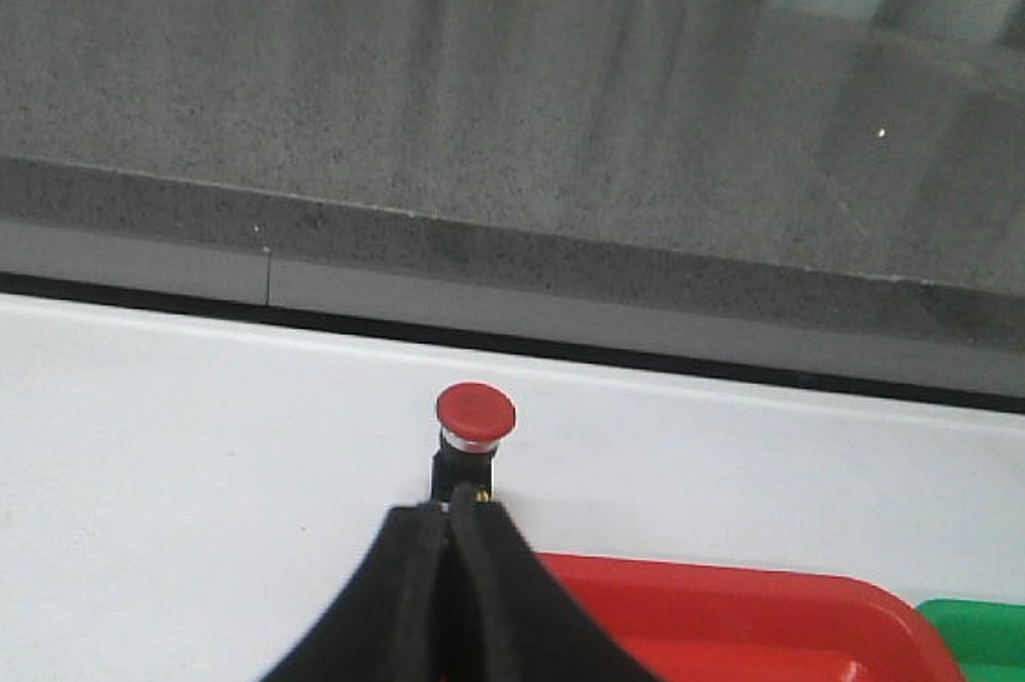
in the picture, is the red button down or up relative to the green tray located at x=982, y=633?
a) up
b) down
a) up
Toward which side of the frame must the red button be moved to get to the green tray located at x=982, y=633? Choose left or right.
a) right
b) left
a) right
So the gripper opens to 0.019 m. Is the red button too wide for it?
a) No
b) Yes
b) Yes
